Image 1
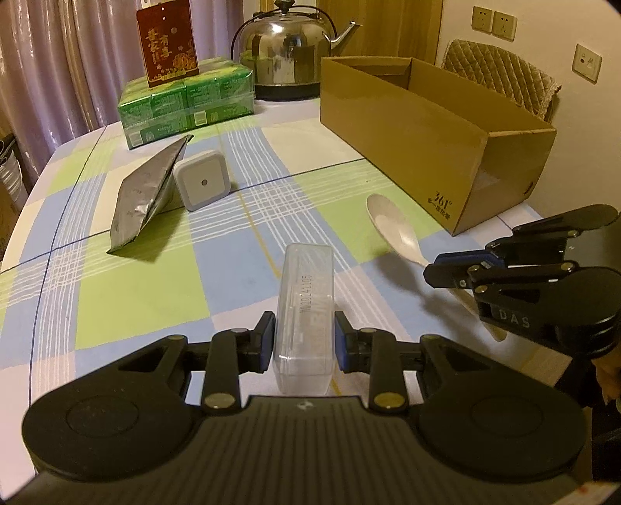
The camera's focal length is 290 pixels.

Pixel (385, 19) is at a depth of 653 mm.
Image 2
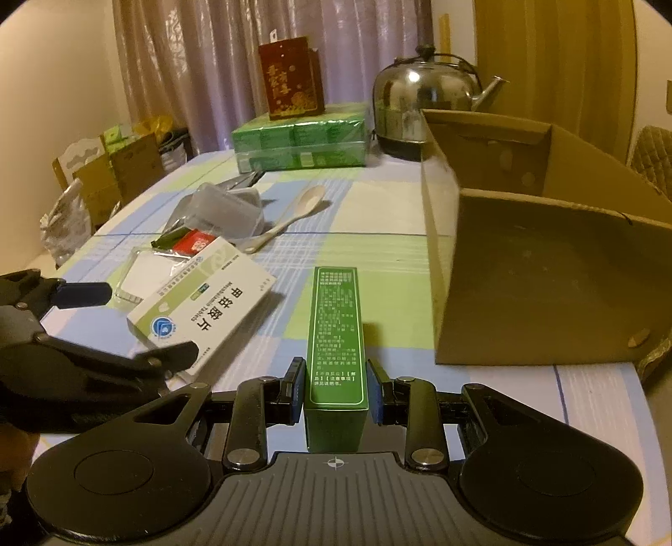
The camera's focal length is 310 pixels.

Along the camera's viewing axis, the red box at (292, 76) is 491 mm out.
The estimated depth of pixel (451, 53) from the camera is 736 mm.
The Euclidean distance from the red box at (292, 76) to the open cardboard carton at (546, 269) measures 559 mm.
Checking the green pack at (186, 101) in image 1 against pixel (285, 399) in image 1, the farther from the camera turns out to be the green pack at (186, 101) in image 1.
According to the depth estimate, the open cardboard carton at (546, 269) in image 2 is 145 mm from the camera.
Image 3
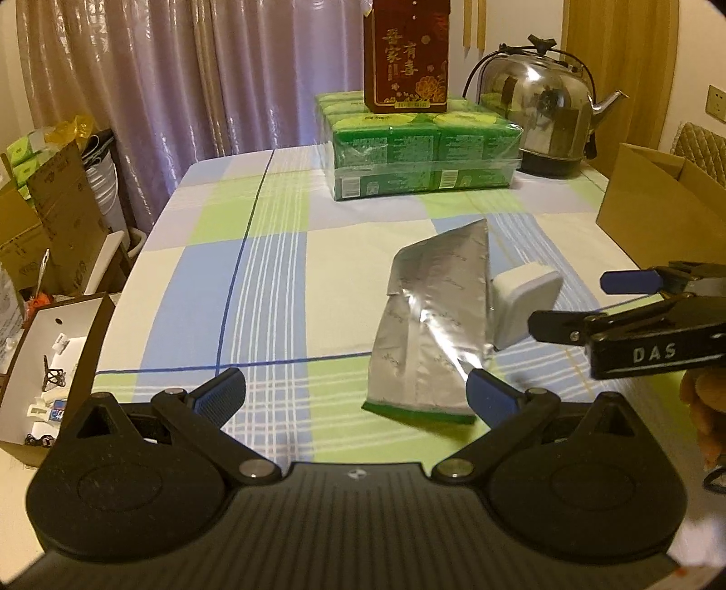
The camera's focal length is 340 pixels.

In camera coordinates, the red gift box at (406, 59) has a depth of 347 mm.
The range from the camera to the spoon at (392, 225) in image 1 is 225 mm.
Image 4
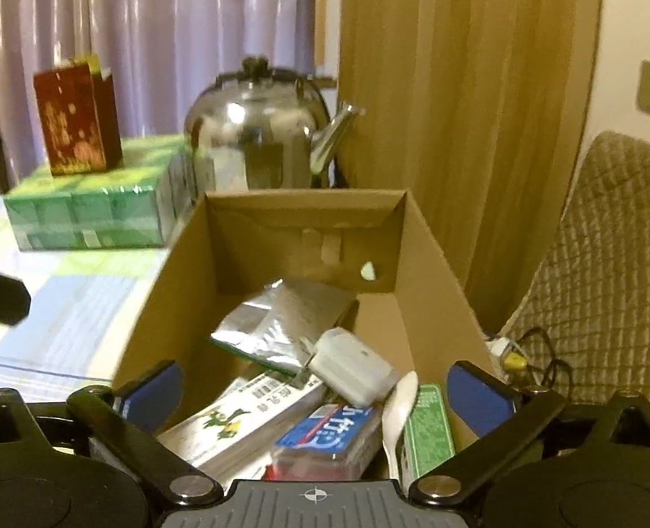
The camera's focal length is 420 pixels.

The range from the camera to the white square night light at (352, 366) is 302 mm.
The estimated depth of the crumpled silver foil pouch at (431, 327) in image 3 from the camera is 210 mm.
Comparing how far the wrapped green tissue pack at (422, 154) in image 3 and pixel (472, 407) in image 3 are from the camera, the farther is the wrapped green tissue pack at (422, 154) in image 3.
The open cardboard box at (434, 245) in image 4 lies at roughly 328 mm from the camera.
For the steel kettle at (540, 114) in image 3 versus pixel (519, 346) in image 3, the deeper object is the steel kettle at (540, 114) in image 3.
